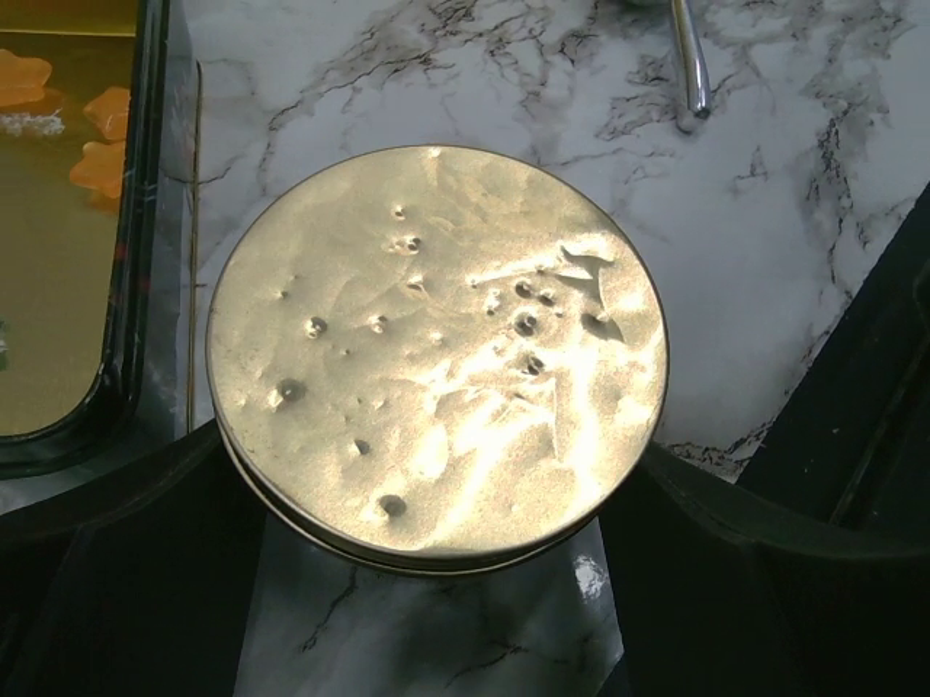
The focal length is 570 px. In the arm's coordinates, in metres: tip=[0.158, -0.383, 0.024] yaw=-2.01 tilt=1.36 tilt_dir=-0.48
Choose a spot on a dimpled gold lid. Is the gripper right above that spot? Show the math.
Dimpled gold lid: at (436, 349)
Spot straight below the gripper: (444, 427)
Offset right in the picture ≈ -0.009 m
Offset up in the picture ≈ -0.006 m (measured in the arm's xy plane; from this camera angle, the point appears above the landing spot)
Picture right, in the arm's axes = (cos(yaw), sin(yaw)) = (cos(-2.01), sin(-2.01)) = (-0.425, -0.905)
Picture up, in the arm's axes = (-sin(yaw), cos(yaw)) = (0.905, -0.425)
Move = offset right · picture right + offset up · picture up = -0.009 · (-0.425, -0.905) + (-0.006) · (0.905, -0.425) = (-0.002, 0.011) m
New position = tip + move = (0.158, -0.383) + (-0.002, 0.011) = (0.156, -0.372) m
Distance to move = √((-0.002)² + 0.011²) = 0.011 m
Lined up (within 0.02 m)? 0.011 < 0.02, so yes
